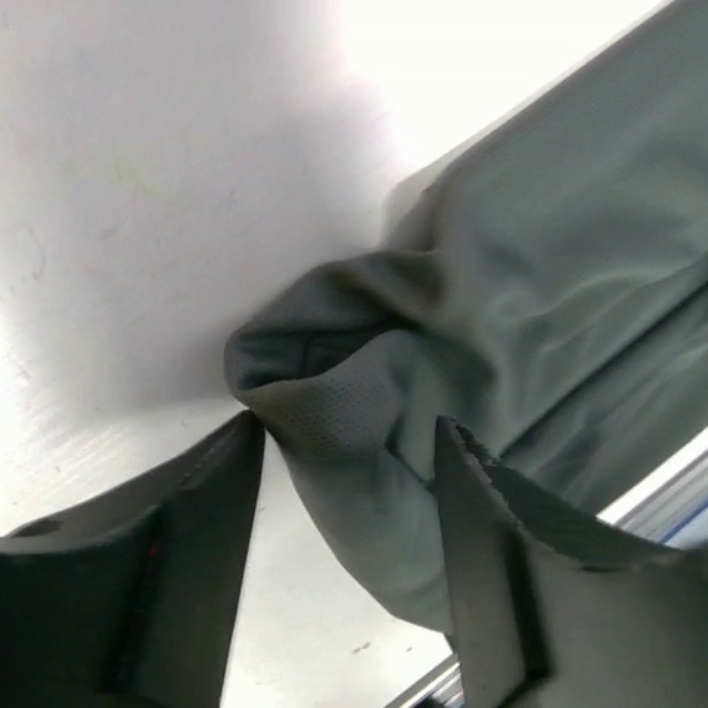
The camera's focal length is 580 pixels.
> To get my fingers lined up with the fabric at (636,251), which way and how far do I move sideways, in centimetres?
About 9.3 centimetres right.
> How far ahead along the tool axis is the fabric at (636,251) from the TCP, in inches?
About 2.7 inches, forward only.
